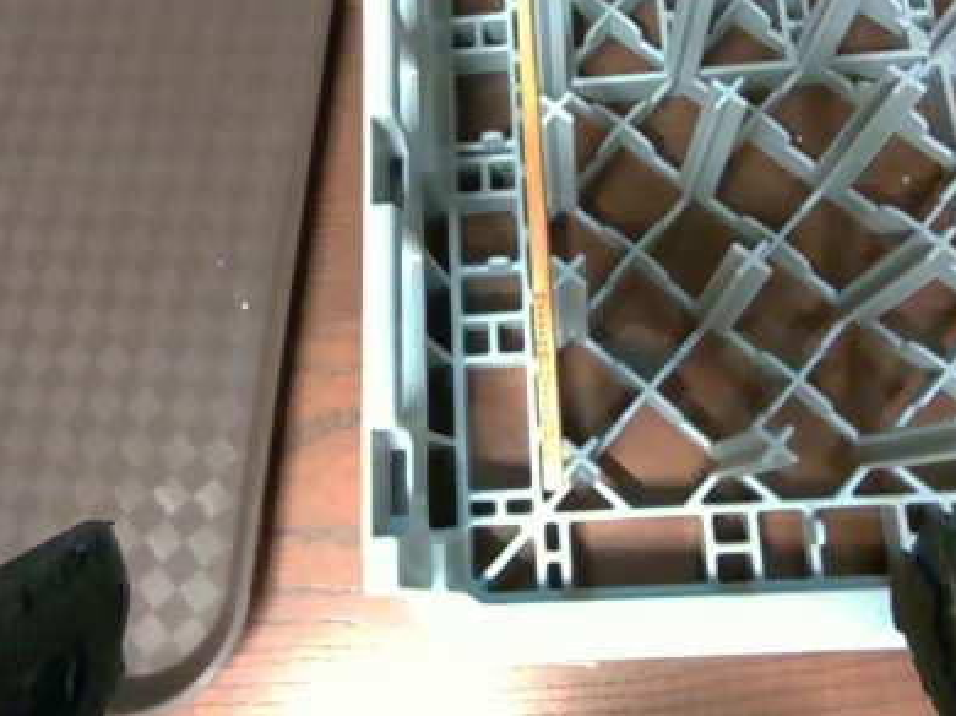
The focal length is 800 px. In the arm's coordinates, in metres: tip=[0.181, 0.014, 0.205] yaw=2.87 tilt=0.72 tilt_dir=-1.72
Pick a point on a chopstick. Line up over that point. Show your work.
Chopstick: pixel (538, 224)
Spot straight below the gripper: (559, 549)
Gap right in the image: about -0.007 m
Gap up in the image: about 0.121 m
Image right, in the arm's axes = (cos(yaw), sin(yaw)) = (cos(2.87), sin(2.87)) = (-0.963, 0.268)
Image up, in the arm's axes = (-sin(yaw), cos(yaw)) = (-0.268, -0.963)
Move = gap right * image right + gap up * image up = -0.007 * (-0.963, 0.268) + 0.121 * (-0.268, -0.963) = (-0.026, -0.118) m
Target = tip + move = (0.181, 0.014) + (-0.026, -0.118) = (0.155, -0.104) m
Distance to move = sqrt((-0.026)^2 + (-0.118)^2) = 0.121 m
Lined up before moving (within 0.02 m)? 0.121 >= 0.02, so no
